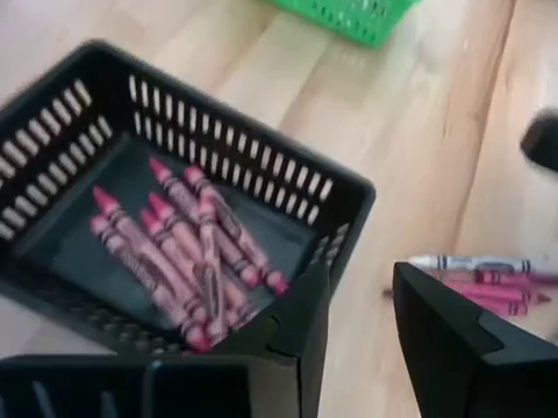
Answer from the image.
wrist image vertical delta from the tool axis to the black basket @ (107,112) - up: 0.036m
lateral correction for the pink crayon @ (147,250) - left
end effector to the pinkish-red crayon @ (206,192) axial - 0.098m
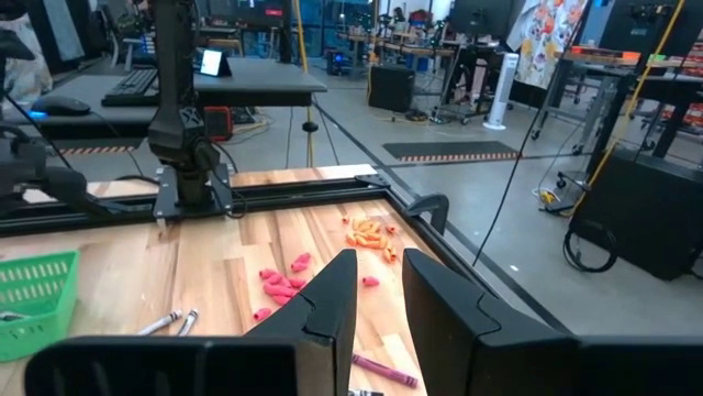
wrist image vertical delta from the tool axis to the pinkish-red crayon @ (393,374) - down: 0.246m
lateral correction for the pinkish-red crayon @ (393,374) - right
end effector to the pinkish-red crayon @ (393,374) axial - 0.188m
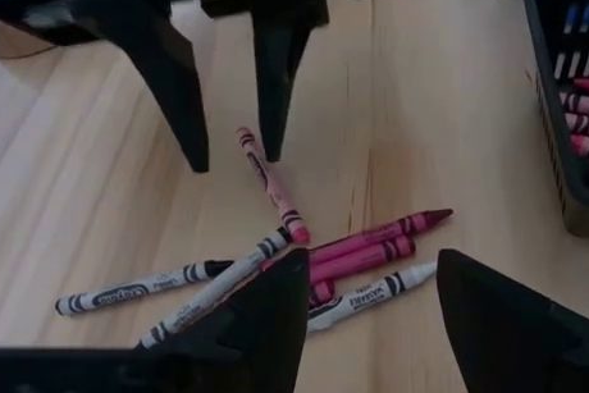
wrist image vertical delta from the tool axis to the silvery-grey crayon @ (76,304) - down: 0.062m
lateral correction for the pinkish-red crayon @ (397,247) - right
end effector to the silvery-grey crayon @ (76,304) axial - 0.074m
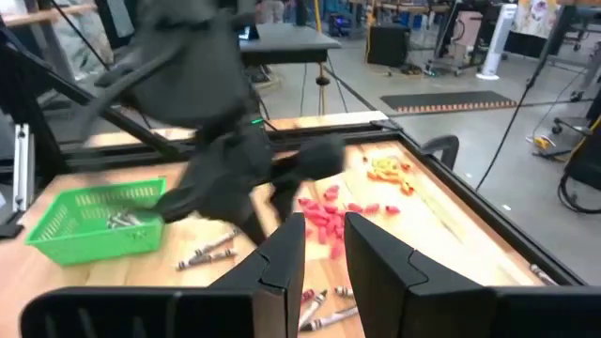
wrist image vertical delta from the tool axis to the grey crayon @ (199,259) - down: 0.196m
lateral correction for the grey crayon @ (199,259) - left
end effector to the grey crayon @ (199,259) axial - 0.240m
